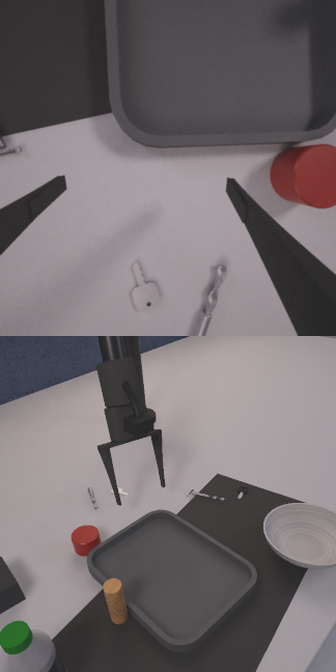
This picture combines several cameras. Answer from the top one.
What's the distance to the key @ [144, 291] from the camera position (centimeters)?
17.6 centimeters, roughly.
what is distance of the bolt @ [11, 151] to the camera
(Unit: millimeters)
The depth is 163 millimeters.
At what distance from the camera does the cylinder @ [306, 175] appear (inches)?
About 6.2 inches from the camera.
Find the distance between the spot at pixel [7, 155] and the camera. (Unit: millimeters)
The spot at pixel [7, 155] sits about 166 millimeters away.
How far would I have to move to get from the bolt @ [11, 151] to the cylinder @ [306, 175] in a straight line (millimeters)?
The distance is about 217 millimeters.
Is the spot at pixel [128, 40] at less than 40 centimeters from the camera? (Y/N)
Y
